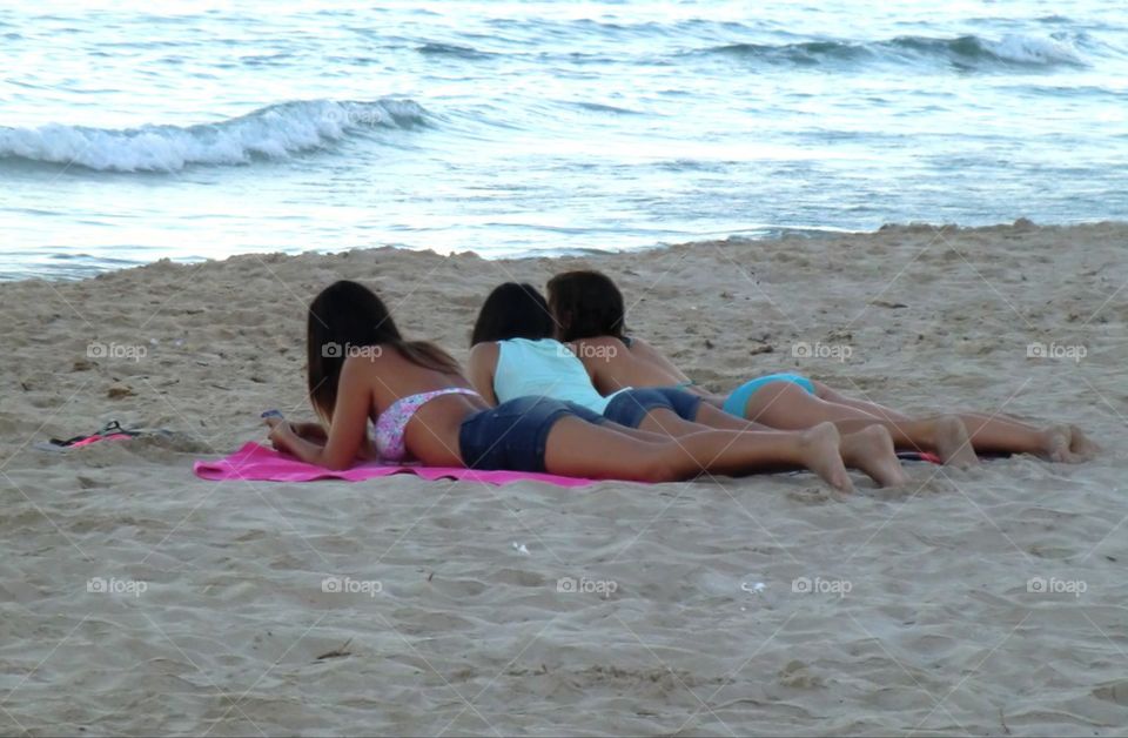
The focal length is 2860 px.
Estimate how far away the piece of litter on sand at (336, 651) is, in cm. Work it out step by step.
Opposite edges: (316, 659), (352, 641)
Physical size ≈ 9.5 cm
Apparent size = √((352 - 316)² + (659 - 641)²) = 40 px
Depth = focal length · physical size / apparent size = 2860 · 9.5 / 40 = 679.2 cm
